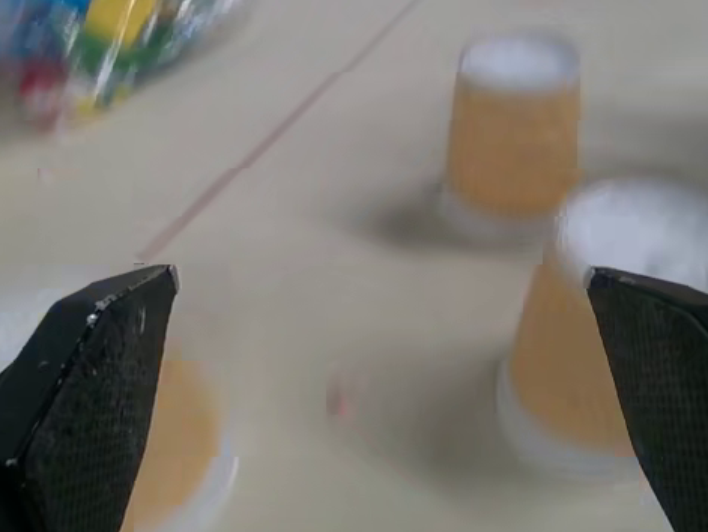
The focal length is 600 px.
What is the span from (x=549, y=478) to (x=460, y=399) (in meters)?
0.043

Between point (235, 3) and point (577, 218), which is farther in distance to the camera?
point (235, 3)

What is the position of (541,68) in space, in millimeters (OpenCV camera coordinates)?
(79, -84, 251)

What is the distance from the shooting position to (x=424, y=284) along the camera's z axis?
0.285m

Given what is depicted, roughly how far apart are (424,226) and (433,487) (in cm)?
14.0

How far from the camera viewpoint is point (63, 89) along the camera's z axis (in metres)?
0.396

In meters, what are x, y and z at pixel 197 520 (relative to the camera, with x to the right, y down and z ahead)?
(-0.057, 0.093, 0.217)

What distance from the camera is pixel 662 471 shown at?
0.082 metres

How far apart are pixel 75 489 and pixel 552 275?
157mm

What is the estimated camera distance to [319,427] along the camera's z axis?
23.8cm

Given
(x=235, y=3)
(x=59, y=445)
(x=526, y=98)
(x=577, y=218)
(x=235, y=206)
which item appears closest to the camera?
(x=59, y=445)

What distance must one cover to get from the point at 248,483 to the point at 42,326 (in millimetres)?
171

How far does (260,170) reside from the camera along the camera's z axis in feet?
1.171

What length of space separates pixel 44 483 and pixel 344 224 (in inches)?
10.39

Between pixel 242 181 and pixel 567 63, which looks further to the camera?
pixel 242 181

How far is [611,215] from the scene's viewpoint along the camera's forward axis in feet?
0.625

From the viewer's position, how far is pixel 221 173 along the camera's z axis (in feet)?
1.179

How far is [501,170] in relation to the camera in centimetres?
27.1

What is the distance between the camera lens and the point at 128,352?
0.263 ft

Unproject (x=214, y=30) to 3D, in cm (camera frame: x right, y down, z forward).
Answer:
(-11.0, -18.6, 45.6)

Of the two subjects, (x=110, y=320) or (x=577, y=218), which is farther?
(x=577, y=218)

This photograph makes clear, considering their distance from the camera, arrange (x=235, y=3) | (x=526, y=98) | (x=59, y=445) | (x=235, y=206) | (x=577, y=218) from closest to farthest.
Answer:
(x=59, y=445) < (x=577, y=218) < (x=526, y=98) < (x=235, y=206) < (x=235, y=3)

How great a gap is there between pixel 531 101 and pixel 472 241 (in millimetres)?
79
